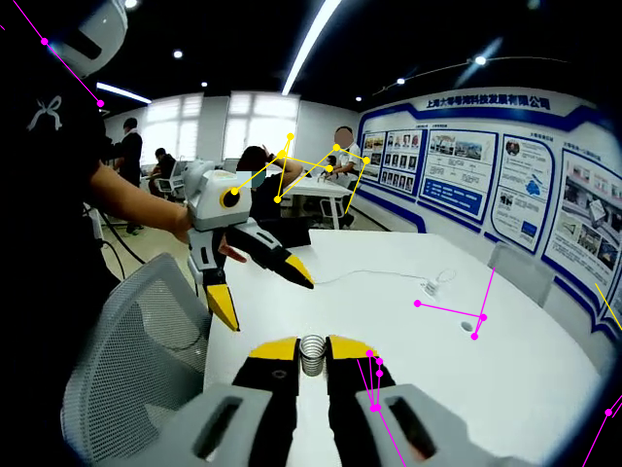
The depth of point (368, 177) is 163 in.
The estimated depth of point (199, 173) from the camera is 8 in.
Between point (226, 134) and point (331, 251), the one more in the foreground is point (331, 251).
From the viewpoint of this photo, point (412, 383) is 10 in away.
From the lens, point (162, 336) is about 9 in away.
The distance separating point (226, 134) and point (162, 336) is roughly 189 in.
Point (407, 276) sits 25 in from the camera.
